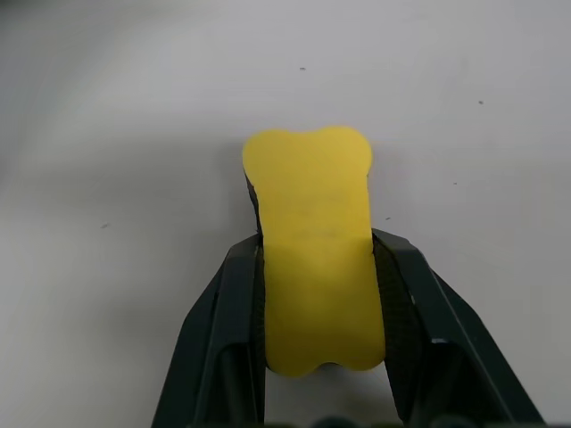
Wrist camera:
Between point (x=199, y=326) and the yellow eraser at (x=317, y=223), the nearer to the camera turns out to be point (x=199, y=326).
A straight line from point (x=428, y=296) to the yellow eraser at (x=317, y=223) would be 3.3 cm long.
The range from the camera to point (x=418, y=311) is 6.4 cm.
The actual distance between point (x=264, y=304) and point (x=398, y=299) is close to 3.0 cm.
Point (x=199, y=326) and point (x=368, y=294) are 4.0 cm apart.
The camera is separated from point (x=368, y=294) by 8.3 cm.
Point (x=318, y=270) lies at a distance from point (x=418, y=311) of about 2.7 cm.
